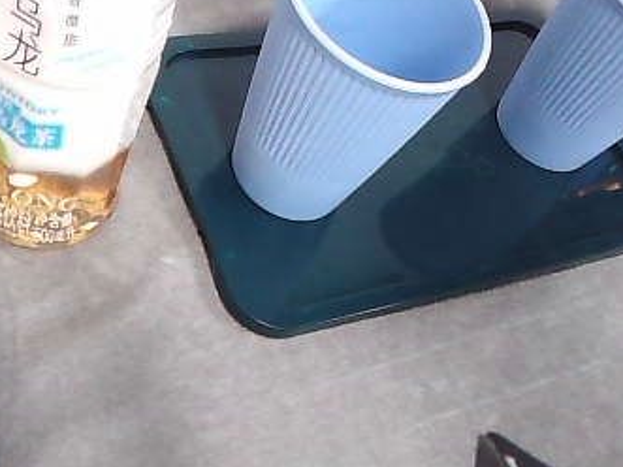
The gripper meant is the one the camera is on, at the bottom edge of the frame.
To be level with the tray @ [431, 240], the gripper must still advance 278 millimeters.
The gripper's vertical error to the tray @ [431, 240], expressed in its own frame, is 62 millimeters down.
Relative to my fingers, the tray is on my right.
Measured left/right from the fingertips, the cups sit 40 millimeters to the right.
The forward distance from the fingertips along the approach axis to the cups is 193 millimeters.
